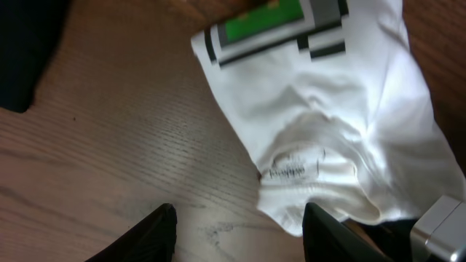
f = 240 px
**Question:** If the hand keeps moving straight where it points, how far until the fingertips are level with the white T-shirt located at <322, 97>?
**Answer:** Approx. 11.0 cm.

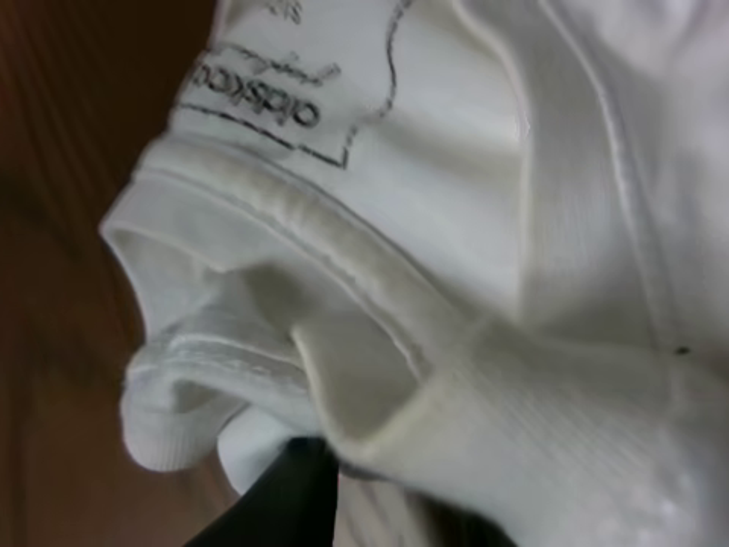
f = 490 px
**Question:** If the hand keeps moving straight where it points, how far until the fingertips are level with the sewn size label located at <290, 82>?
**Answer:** Approx. 3.1 cm.

